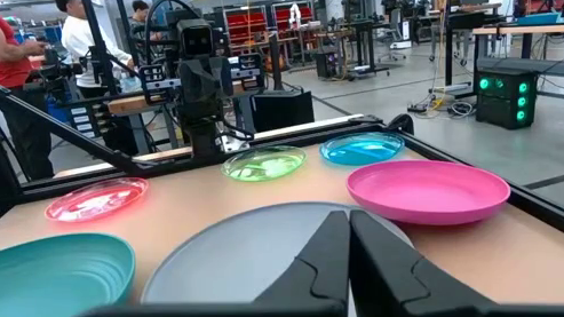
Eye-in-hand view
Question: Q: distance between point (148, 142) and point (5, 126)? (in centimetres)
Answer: I get 139 centimetres.

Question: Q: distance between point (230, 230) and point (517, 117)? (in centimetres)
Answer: I get 346 centimetres.

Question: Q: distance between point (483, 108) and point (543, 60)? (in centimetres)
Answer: I get 63 centimetres.

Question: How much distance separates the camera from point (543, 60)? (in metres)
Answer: Maybe 3.13 metres.

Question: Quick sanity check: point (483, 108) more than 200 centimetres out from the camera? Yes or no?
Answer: Yes

